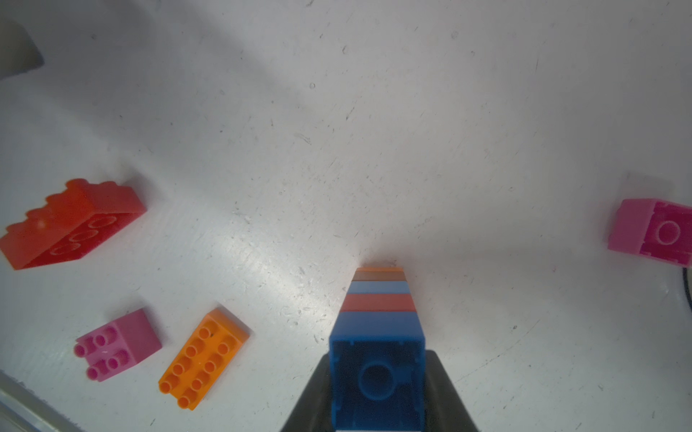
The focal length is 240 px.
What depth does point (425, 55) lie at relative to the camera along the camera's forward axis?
0.14 meters

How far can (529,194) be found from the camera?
0.493 feet

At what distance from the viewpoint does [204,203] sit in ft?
0.52

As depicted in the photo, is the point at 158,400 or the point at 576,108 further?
the point at 158,400

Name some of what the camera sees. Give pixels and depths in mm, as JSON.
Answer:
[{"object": "blue brick", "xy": [376, 374], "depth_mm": 79}]

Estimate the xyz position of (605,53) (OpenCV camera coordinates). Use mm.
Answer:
(141, -94, 140)

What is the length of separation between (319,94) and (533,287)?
0.18 meters

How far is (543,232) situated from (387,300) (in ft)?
0.38

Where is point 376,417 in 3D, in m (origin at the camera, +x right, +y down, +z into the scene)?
(0.004, 0.058, 0.077)

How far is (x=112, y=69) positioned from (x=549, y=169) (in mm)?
275

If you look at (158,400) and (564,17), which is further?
(158,400)

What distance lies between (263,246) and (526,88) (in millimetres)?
186

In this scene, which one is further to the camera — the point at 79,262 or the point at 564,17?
the point at 79,262

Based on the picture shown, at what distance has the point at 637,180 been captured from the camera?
147 mm

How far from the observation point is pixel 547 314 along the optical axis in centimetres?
15.8

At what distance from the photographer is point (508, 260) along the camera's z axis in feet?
0.51

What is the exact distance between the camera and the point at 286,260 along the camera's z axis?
0.16 m

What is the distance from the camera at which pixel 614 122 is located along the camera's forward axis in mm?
144
